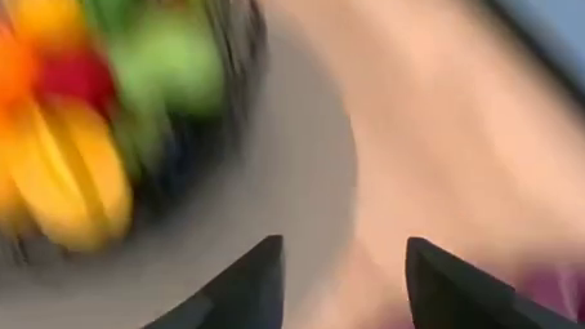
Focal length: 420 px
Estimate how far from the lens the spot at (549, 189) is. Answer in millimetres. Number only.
351
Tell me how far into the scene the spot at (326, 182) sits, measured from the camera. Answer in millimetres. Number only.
355
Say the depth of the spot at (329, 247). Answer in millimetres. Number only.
329
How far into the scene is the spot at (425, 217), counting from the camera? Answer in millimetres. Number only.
343
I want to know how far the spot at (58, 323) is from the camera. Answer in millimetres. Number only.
319
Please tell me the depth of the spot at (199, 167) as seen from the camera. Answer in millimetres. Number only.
322
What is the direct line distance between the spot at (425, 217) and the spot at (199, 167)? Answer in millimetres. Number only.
188
